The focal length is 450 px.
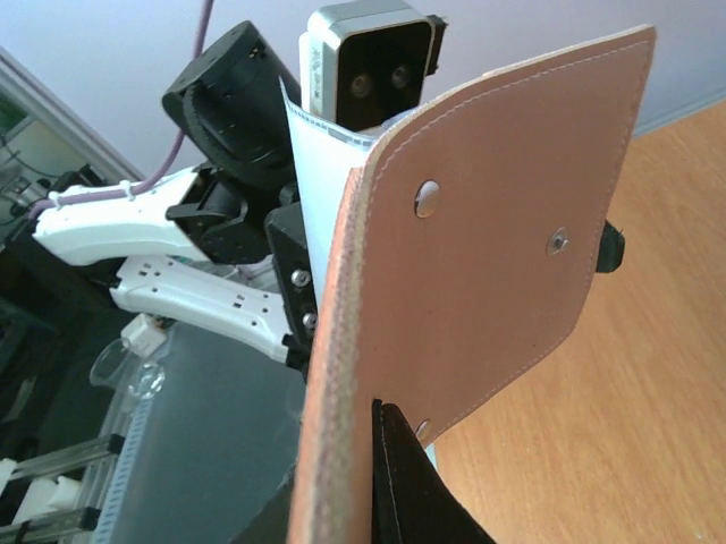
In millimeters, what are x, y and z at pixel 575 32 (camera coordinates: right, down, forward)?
(278, -304, 568)

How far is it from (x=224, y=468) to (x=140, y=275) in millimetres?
313

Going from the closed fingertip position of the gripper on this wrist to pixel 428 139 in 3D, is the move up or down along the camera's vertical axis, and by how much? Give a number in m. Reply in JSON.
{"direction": "up", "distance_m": 0.063}

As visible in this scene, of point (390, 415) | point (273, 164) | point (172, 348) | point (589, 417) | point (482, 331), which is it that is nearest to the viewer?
point (390, 415)

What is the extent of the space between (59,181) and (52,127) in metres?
0.267

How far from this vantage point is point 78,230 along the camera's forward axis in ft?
1.229

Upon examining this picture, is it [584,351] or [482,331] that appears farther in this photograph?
[584,351]

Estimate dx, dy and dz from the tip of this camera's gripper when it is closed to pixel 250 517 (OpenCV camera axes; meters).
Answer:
(-0.136, 0.273, 0.450)

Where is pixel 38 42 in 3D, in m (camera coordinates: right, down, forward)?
(-0.410, -0.289, 0.563)

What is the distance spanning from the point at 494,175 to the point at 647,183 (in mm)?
541

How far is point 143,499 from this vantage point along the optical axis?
654 millimetres

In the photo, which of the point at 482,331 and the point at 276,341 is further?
the point at 276,341

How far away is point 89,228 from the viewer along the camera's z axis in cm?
36.9

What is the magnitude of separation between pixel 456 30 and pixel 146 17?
15.23 inches

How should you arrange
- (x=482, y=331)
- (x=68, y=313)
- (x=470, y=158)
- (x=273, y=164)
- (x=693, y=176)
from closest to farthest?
1. (x=470, y=158)
2. (x=482, y=331)
3. (x=273, y=164)
4. (x=693, y=176)
5. (x=68, y=313)

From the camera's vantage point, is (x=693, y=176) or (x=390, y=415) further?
(x=693, y=176)

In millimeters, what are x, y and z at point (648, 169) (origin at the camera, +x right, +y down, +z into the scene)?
(364, -125, 556)

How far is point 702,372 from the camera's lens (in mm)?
396

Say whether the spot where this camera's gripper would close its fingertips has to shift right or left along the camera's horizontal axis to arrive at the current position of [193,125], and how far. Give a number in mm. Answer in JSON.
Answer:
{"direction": "left", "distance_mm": 91}

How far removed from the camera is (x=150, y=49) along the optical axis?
0.571 m

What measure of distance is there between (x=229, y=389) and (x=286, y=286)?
0.580 meters

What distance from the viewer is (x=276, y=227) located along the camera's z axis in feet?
0.551

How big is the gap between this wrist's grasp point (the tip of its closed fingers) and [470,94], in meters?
0.078

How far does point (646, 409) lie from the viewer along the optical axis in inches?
15.78

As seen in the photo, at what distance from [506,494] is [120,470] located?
2.019 feet

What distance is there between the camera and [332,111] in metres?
0.168

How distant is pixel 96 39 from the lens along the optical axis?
0.561 metres
